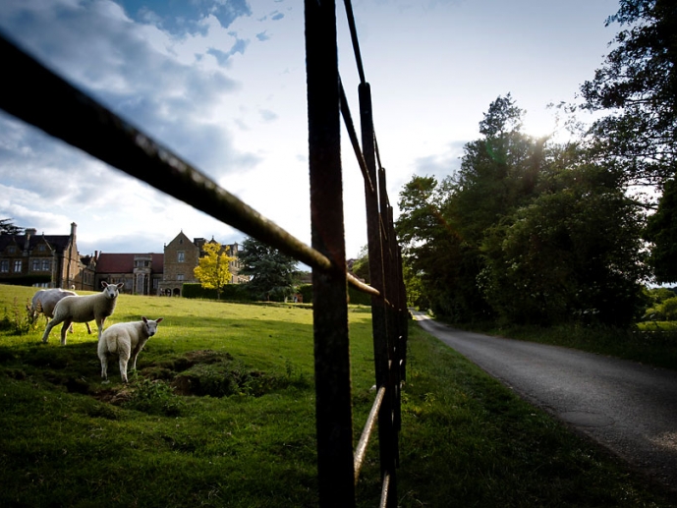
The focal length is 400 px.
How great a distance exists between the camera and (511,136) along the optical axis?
31.2m

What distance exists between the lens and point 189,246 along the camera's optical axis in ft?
200

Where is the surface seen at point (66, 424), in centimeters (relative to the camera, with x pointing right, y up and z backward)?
(-278, -175, -406)

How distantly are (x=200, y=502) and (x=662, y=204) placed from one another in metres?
13.6

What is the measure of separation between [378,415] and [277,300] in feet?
148

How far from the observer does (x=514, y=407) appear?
6259mm

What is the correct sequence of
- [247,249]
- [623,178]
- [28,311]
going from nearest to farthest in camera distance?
[28,311] → [623,178] → [247,249]

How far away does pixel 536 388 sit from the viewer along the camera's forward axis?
7703 mm

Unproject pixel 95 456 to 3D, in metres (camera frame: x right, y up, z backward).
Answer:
(-2.19, -1.83, -3.58)

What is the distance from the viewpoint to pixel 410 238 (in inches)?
1318

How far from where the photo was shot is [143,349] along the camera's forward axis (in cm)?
783

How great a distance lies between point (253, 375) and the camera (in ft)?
22.4

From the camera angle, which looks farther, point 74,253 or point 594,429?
point 74,253

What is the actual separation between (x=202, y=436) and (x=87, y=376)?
2968 millimetres

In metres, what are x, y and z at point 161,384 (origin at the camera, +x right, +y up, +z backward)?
(-2.44, -1.80, -5.48)

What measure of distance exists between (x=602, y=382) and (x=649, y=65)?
11.4 m

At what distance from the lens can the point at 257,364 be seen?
780 centimetres

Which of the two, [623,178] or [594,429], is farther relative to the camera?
[623,178]

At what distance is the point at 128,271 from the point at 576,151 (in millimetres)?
67664

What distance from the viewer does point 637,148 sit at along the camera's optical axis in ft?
52.4

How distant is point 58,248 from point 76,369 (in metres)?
60.1

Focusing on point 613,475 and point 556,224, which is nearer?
point 613,475

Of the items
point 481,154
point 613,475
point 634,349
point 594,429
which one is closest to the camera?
point 613,475
